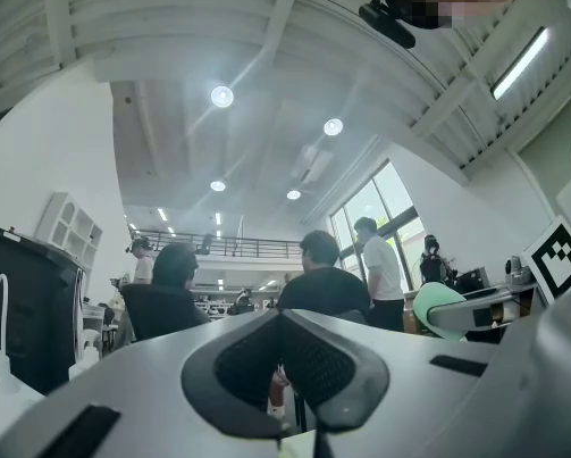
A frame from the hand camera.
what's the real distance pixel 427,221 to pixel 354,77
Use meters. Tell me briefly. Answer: Between pixel 427,221 and pixel 354,77, the distance is 3.34m.
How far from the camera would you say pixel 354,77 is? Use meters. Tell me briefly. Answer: The depth of pixel 354,77 is 1.18m.
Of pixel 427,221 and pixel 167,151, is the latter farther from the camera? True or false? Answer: true
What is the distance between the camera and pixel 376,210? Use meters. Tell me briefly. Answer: Pixel 376,210 lies at roughly 4.83m from the camera.
